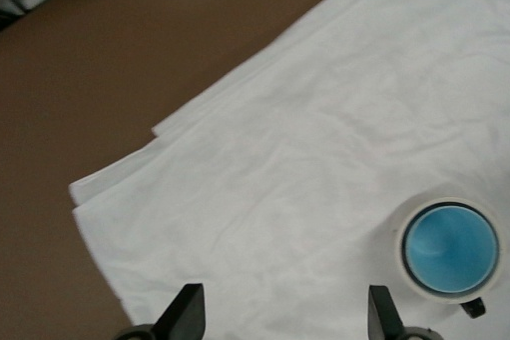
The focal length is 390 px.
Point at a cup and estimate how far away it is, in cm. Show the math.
Position in the image: (442, 277)
Edges: (394, 228), (500, 270)
Size in the image = √((500 − 394)² + (270 − 228)²) = 114 px
Real size ≈ 9.6 cm
Depth = focal length × real size / size in the image = 390 × 9.6 / 114 = 32.8 cm
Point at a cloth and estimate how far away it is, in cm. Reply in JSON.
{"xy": [464, 66], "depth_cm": 42.2}
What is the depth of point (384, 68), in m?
0.427
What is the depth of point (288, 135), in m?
0.432
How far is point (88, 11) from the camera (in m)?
0.456
